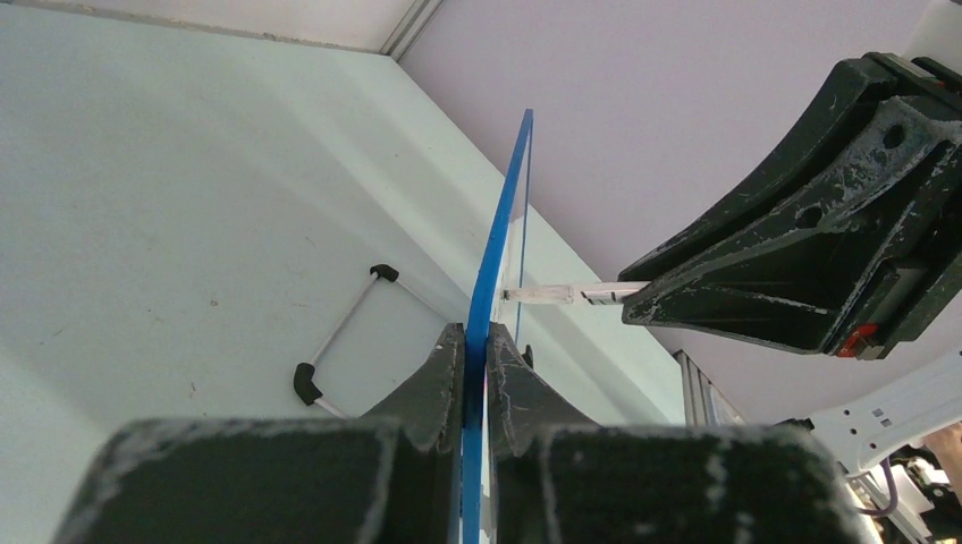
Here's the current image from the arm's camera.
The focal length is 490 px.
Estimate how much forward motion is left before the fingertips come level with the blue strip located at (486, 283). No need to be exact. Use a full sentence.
The blue strip located at (486, 283) lies ahead of the gripper tips, along the gripper axis, by 0.01 m.
